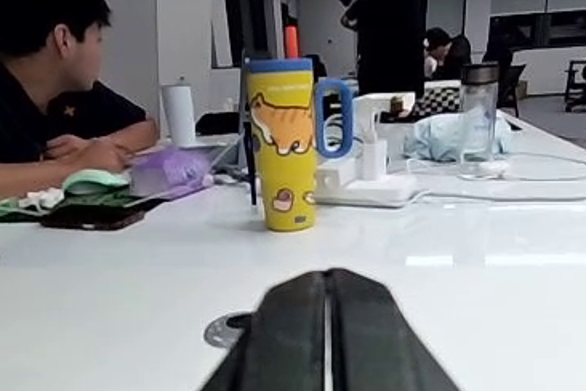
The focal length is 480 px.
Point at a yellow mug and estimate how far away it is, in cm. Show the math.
Position in the image: (282, 145)
Opposite edges: (294, 60), (313, 225)
Span in the image = √((313 − 294)² + (225 − 60)²) = 166 px
True span ≈ 20.6 cm
Distance from the camera = focal length × true span ÷ span in the image = 480 × 20.6 ÷ 166 = 59.6 cm
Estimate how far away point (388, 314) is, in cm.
7.9
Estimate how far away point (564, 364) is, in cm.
32.4
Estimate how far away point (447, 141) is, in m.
0.979
